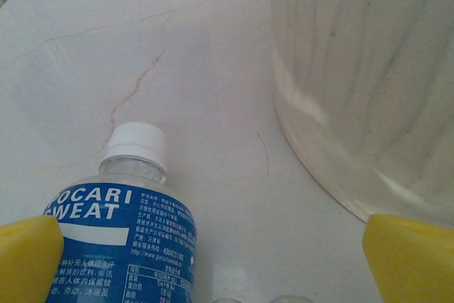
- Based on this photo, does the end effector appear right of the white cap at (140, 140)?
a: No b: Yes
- b: Yes
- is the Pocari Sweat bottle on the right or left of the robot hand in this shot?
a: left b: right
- a: left
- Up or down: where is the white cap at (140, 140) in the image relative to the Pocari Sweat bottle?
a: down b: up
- b: up
